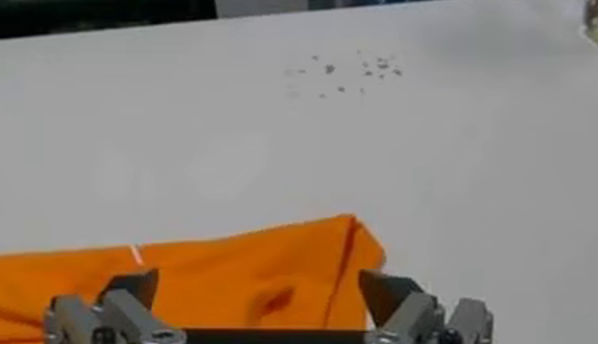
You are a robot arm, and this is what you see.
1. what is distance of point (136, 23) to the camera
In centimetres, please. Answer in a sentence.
Point (136, 23) is at a depth of 197.4 centimetres.
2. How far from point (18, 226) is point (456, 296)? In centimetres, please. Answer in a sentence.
Taking depth into account, point (456, 296) and point (18, 226) are 34.0 centimetres apart.
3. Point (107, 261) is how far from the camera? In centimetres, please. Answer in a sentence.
Point (107, 261) sits 37.6 centimetres from the camera.
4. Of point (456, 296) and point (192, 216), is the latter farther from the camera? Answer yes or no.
Yes.
